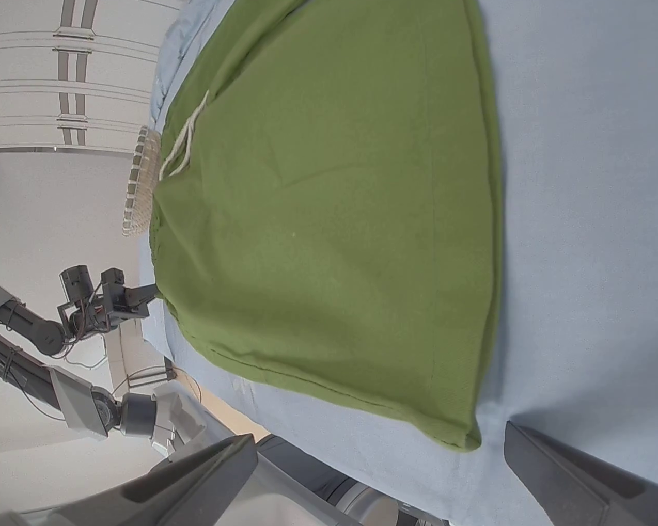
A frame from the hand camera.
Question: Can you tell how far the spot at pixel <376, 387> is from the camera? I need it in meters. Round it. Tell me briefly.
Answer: In this image, the depth of the spot at pixel <376, 387> is roughly 0.11 meters.

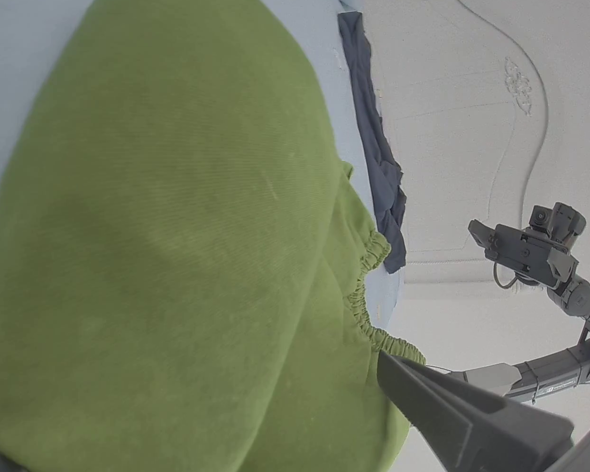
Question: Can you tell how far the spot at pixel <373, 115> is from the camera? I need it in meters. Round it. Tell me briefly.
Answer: In this image, the depth of the spot at pixel <373, 115> is roughly 0.52 meters.

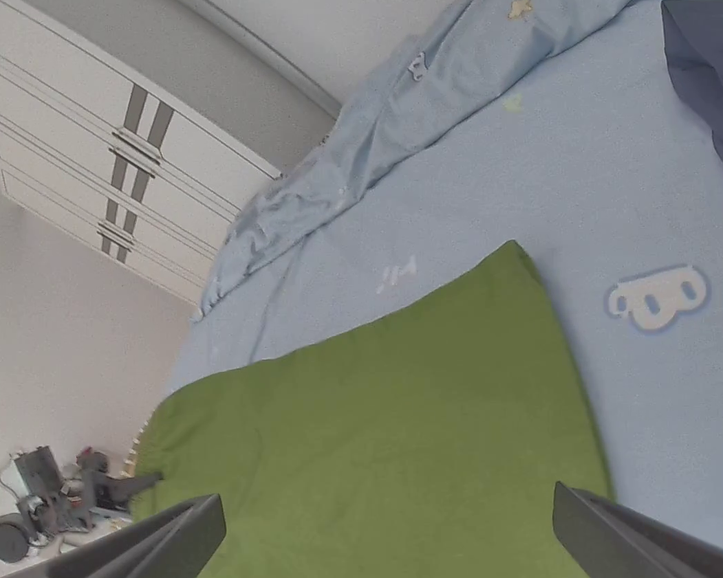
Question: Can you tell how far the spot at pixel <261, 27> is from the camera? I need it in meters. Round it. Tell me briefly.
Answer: In this image, the depth of the spot at pixel <261, 27> is roughly 1.31 meters.

